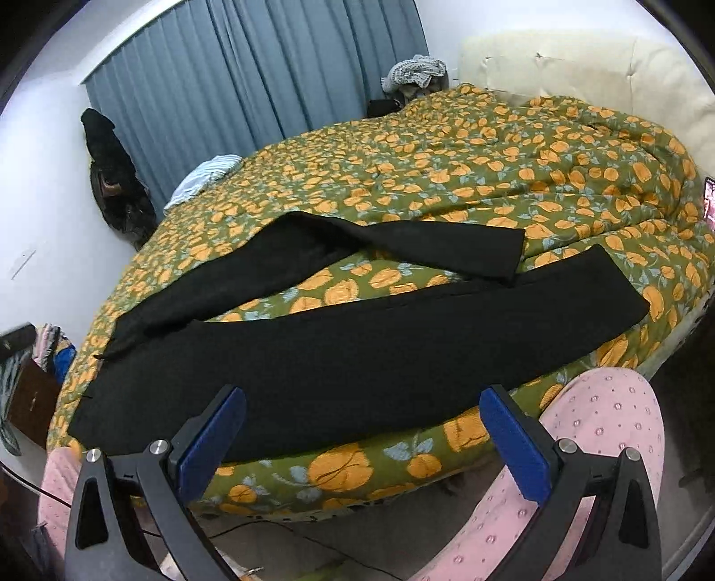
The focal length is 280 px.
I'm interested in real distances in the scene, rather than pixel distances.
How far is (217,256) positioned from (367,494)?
54.1 cm

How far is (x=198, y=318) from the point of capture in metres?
0.385

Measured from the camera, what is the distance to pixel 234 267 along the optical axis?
1.552 feet

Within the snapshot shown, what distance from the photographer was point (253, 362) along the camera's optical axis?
296mm

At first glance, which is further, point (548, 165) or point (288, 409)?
point (548, 165)

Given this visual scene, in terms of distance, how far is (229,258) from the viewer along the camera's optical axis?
506mm

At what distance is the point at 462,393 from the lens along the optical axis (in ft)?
0.729

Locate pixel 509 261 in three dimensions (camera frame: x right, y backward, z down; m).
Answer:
(0.192, -0.318, -0.061)

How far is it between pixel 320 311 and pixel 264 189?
70.2cm

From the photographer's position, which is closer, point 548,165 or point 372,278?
point 372,278

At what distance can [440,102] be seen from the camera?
1.048 meters

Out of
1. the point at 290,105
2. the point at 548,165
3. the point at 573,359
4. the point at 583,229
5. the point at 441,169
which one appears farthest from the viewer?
the point at 290,105

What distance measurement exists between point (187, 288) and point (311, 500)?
1.438ft

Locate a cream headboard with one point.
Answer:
(581,63)

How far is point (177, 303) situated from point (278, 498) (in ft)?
1.228

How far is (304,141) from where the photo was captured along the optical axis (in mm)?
1325

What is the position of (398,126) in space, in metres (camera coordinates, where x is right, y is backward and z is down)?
(0.181, -1.120, -0.883)

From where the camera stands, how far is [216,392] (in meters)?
0.276
